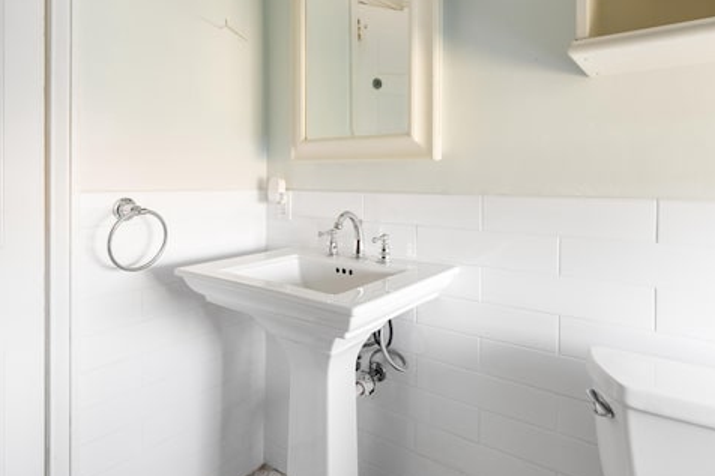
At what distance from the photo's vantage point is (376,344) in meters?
1.44

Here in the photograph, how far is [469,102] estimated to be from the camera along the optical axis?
127cm

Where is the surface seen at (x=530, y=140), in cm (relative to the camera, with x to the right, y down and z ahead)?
(47, -27, 118)

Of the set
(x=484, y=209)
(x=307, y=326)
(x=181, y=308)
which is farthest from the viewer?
(x=181, y=308)

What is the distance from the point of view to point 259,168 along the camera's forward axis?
1725 millimetres

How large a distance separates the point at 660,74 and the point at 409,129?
625mm

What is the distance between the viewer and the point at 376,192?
4.79 feet

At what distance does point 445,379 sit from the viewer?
1358 millimetres

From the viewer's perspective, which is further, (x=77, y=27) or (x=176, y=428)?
(x=176, y=428)

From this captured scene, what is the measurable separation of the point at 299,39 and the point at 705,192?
51.2 inches

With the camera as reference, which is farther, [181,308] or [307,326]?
[181,308]

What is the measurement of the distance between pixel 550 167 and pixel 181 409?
4.57 feet

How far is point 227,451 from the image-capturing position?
1.67 m

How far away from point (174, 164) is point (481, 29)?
104cm

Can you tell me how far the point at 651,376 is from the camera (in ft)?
2.92

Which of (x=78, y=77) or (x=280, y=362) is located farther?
(x=280, y=362)

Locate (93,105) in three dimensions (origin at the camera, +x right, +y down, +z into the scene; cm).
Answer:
(-74, -37, 119)

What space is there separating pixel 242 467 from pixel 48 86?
4.83 ft

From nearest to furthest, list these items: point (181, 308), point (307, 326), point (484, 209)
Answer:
point (307, 326) → point (484, 209) → point (181, 308)

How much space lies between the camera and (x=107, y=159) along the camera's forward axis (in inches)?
48.6

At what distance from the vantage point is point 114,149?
1.25 meters

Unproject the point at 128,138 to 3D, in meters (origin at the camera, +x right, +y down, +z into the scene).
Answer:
(-0.69, -0.30, 1.29)

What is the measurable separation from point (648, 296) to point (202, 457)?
148 cm
